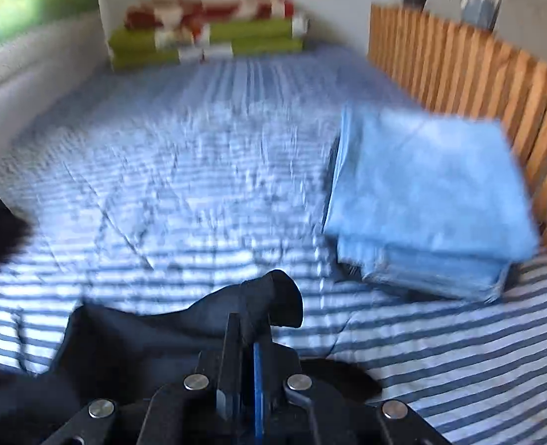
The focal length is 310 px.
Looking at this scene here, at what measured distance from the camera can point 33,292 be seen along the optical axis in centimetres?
31.2

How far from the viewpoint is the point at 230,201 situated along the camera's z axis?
429mm

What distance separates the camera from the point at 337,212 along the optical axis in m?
0.31

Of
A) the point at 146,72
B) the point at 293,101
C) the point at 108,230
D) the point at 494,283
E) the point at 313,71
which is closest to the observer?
the point at 494,283

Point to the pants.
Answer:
(128,345)

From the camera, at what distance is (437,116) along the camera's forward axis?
15.86 inches

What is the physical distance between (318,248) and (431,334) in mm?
166

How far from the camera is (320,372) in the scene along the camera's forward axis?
0.24 meters

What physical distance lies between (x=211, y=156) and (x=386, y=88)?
658mm

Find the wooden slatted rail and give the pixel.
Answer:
(544, 132)

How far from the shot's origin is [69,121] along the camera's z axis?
769mm

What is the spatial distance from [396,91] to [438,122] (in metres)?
0.55

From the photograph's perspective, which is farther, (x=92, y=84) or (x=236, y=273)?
(x=92, y=84)

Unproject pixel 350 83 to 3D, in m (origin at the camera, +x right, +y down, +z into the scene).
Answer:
(0.248, -0.439, 0.877)

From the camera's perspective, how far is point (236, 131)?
1.935 feet

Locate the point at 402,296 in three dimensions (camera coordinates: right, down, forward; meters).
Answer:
(0.145, 0.080, 0.313)

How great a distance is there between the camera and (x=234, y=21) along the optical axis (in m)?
1.07

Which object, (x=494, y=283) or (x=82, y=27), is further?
(x=82, y=27)

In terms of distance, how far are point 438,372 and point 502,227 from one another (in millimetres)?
164
